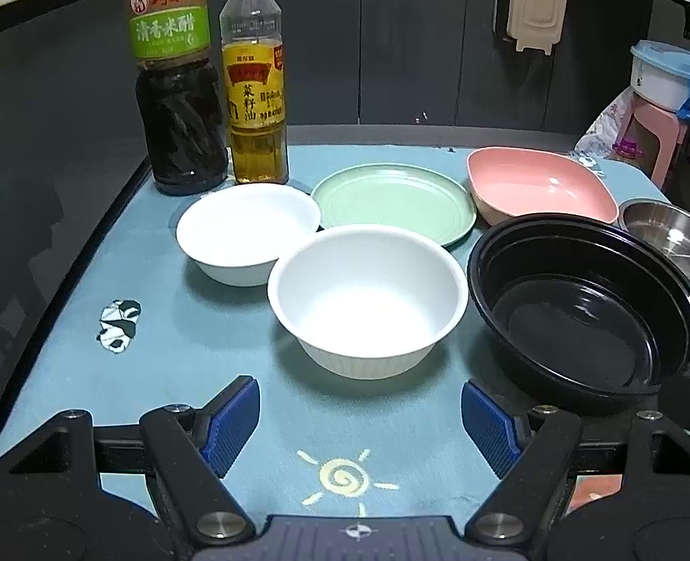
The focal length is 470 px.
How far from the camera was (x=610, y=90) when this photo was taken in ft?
4.745

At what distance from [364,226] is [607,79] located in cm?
159.8

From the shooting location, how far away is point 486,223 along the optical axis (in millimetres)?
403

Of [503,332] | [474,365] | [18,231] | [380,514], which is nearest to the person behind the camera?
[380,514]

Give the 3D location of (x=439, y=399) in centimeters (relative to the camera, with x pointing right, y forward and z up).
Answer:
(5.4, 26.7, -6.9)

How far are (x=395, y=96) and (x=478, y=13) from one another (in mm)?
404

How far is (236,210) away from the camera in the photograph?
36.8cm

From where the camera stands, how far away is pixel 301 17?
4.398 ft

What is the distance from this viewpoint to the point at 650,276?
0.971ft

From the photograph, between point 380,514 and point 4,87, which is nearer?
point 380,514

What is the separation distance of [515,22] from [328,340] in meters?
1.352

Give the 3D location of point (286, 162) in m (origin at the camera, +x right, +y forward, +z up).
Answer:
(-0.058, 0.458, 0.116)

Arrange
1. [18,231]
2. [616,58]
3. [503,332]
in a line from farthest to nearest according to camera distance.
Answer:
1. [616,58]
2. [18,231]
3. [503,332]

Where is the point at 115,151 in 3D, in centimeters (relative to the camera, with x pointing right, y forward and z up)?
(-33.2, 61.2, 18.3)

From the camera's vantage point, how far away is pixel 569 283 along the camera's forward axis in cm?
33.6

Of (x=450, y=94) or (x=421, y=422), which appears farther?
(x=450, y=94)

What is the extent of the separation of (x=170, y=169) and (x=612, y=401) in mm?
409

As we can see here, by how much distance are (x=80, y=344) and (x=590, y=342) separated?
0.356 metres

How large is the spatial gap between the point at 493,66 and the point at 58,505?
1.659m

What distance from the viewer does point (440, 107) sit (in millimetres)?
1544

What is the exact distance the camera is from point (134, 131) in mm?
673

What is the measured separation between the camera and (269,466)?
0.235 metres

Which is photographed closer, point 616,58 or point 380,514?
point 380,514
